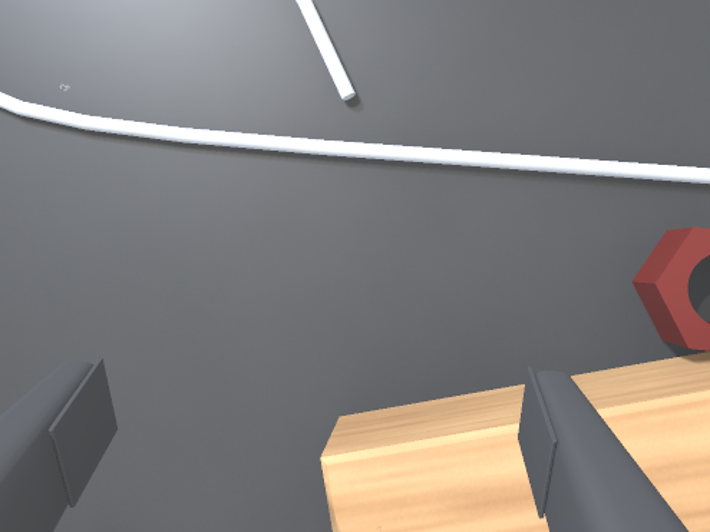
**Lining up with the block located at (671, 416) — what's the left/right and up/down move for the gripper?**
0.075 m to the right, 0.032 m down

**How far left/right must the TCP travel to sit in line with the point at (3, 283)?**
0.110 m to the left

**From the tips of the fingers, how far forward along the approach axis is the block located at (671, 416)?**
0.031 m

